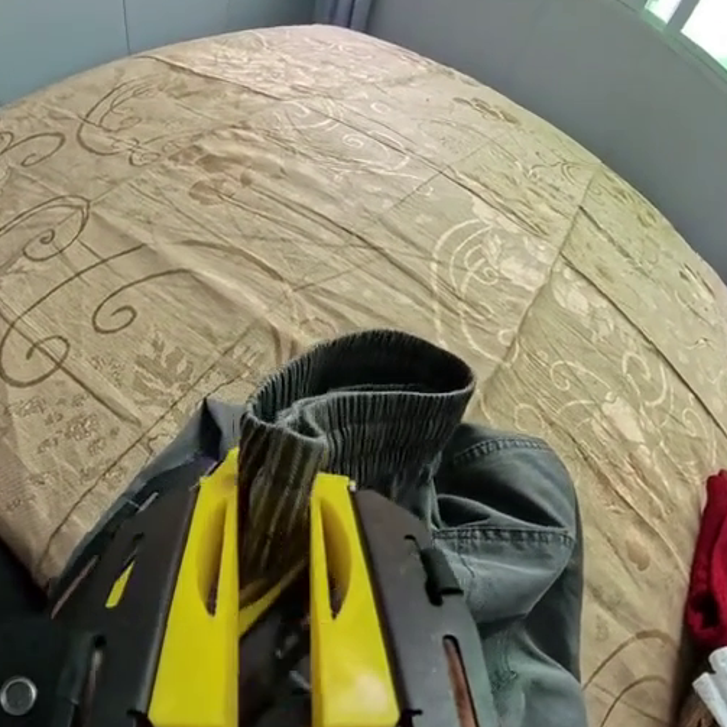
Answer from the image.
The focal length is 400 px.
### How much farther from the viewer is the point at (434, 152) than the point at (156, 429) (centimetres)? Round it.
Roughly 54 cm.

### What's the camera's distance to the point at (268, 140) (centimetres)? Round it.
Roughly 79 cm.

### Estimate how far from the lens the point at (87, 156) is. (in centimetres) Round it.
Roughly 67 cm.

### How much distance separates the camera from the point at (419, 242) (centimetres)? Round it.
Roughly 72 cm.

### Identify the one closer to the camera: the point at (408, 217) or the point at (357, 256).
The point at (357, 256).

